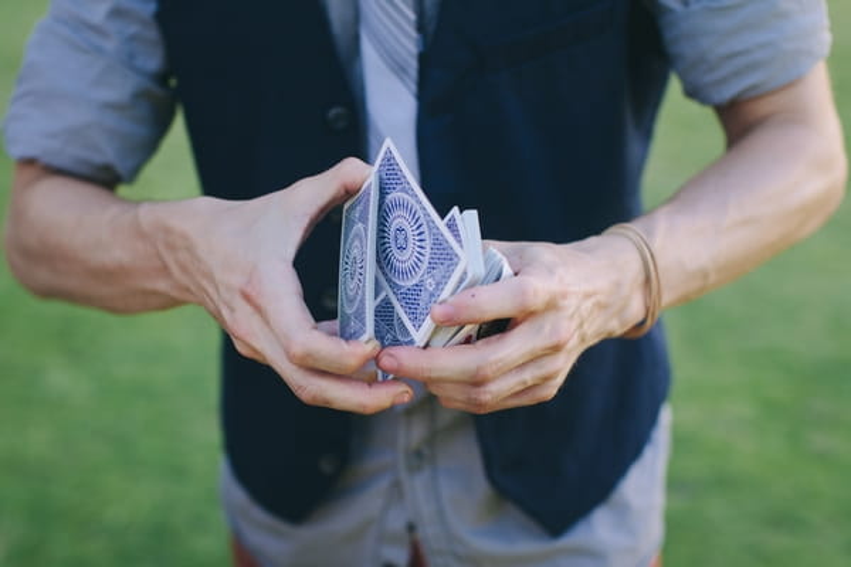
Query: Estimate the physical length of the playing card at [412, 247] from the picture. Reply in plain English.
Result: Roughly 8.2 centimetres.
